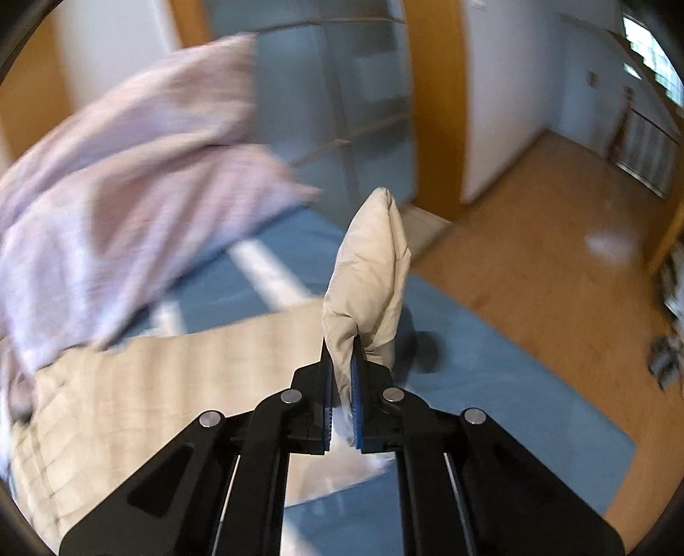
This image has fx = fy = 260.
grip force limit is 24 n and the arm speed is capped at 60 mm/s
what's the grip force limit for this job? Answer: 24 n
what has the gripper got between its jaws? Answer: it's pinching a bunched-up piece of beige fabric.
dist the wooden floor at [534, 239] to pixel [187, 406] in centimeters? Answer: Just about 170.3 centimetres.
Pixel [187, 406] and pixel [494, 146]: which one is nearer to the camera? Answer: That would be pixel [187, 406].
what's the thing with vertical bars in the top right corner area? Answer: a stair railing
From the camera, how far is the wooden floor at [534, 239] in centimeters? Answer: Close to 125.4 centimetres.
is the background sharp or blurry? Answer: the background looks soft and a bit blurry.
